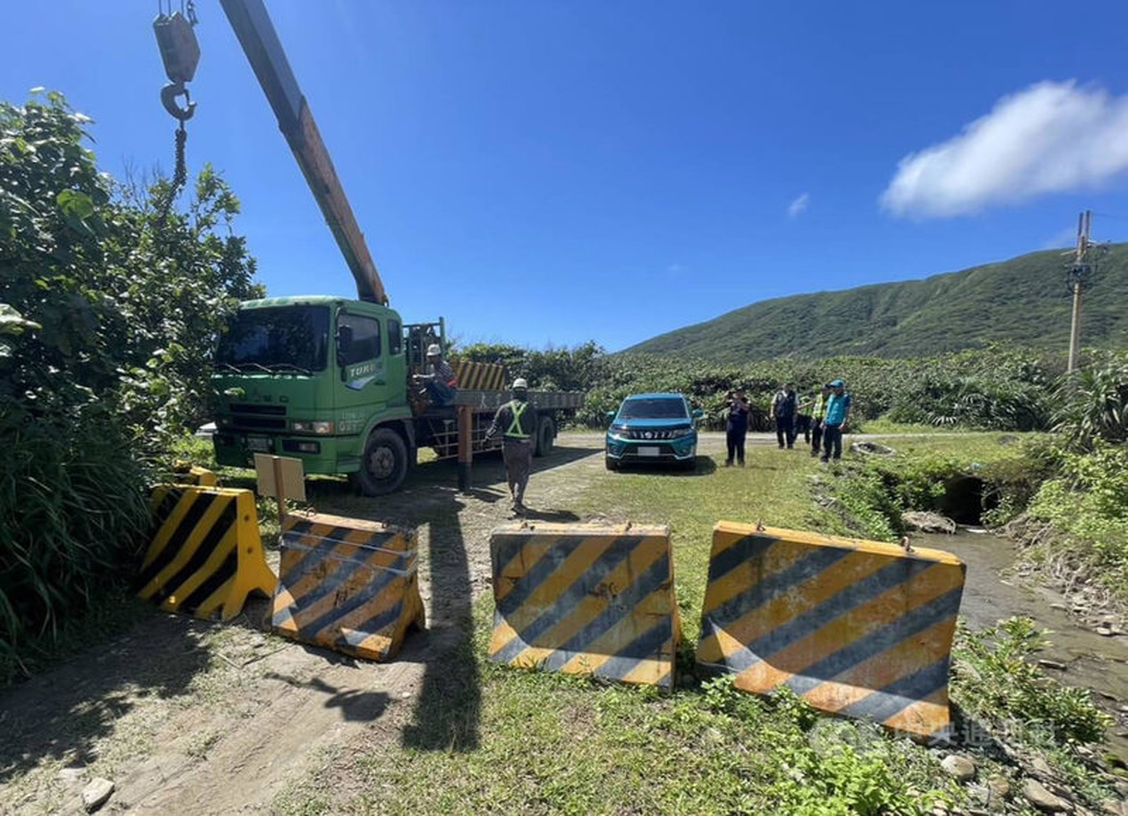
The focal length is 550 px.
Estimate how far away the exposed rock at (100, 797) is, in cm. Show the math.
Opposite edges: (83, 809), (114, 782)
Actual span ≈ 17.8 cm
Span in the image = √((114 - 83)² + (809 - 782)²) = 41 px
Depth = focal length × actual span / span in the image = 550 × 17.8 / 41 = 238.8 cm
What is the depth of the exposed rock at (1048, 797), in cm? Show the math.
Opposite edges: (1023, 780), (1071, 812)
Actual span ≈ 26.3 cm
Span in the image = √((1071 - 1023)² + (812 - 780)²) = 58 px
Depth = focal length × actual span / span in the image = 550 × 26.3 / 58 = 249.4 cm
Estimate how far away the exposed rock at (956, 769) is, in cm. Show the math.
Opposite edges: (942, 758), (975, 776)
Actual span ≈ 17.8 cm
Span in the image = √((975 - 942)² + (776 - 758)²) = 38 px
Depth = focal length × actual span / span in the image = 550 × 17.8 / 38 = 257.6 cm
